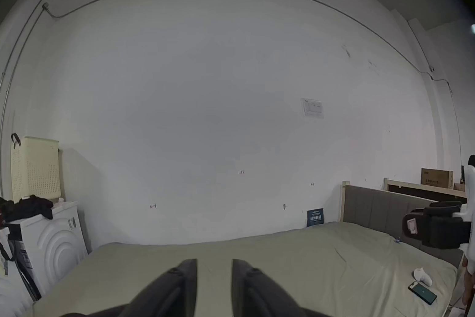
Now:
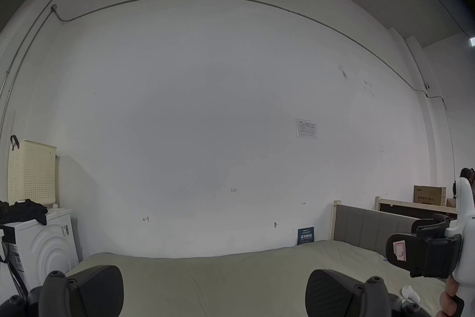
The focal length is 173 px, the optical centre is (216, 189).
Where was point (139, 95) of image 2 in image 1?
[139, 82]
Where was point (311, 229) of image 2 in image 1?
[321, 210]
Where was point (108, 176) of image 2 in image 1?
[113, 165]
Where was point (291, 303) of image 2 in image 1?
[304, 285]
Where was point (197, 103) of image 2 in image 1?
[199, 86]
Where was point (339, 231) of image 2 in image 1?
[348, 212]
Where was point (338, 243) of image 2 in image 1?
[348, 225]
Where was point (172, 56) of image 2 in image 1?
[170, 40]
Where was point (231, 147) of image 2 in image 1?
[236, 128]
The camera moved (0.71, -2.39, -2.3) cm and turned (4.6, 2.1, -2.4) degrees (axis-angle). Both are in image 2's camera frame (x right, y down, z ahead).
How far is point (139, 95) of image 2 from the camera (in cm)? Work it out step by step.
Match in image 1: (139, 82)
Lens distortion: too large to triangulate
Depth by eye ≈ 112.2 cm
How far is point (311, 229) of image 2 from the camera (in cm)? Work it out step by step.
Match in image 1: (321, 210)
Lens distortion: too large to triangulate
Depth by eye ≈ 135.5 cm
